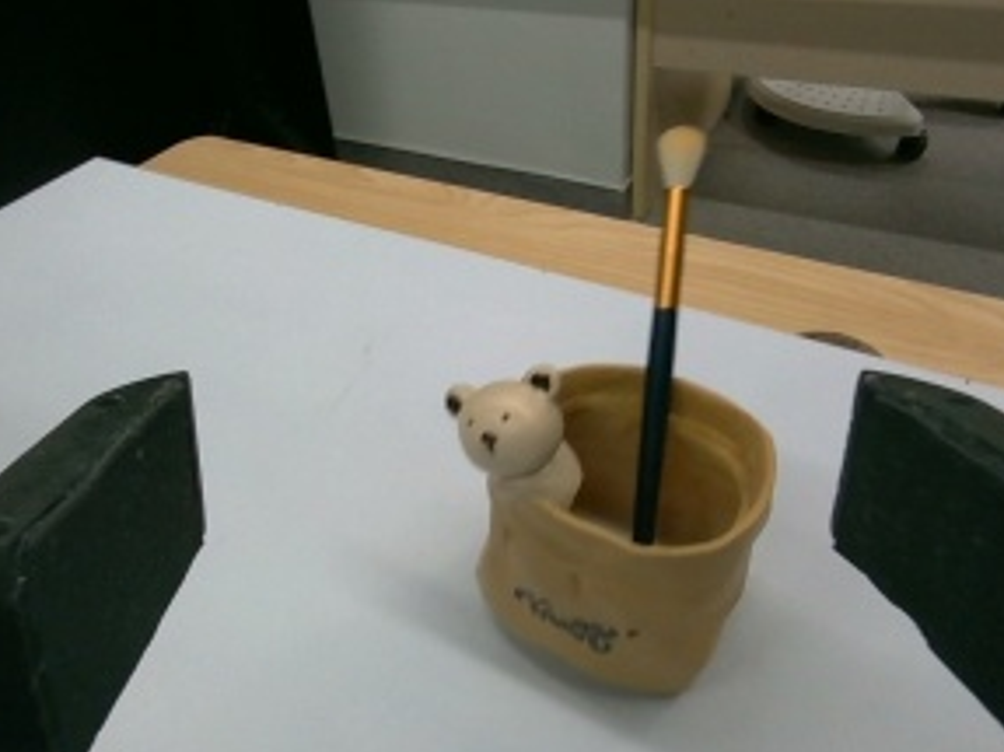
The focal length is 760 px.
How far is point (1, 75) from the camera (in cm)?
127.8
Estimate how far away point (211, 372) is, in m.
0.381
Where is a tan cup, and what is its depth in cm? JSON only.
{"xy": [617, 603], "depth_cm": 20.0}
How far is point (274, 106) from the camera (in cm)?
168.5
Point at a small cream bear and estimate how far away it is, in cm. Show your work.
Position in the image: (508, 421)
Edge pixels: (500, 382), (528, 497)
Span in the image = √((528 − 500)² + (497 − 382)²) = 118 px
True span ≈ 3.1 cm
Distance from the camera = focal length × true span ÷ span in the image = 760 × 3.1 ÷ 118 = 20.0 cm
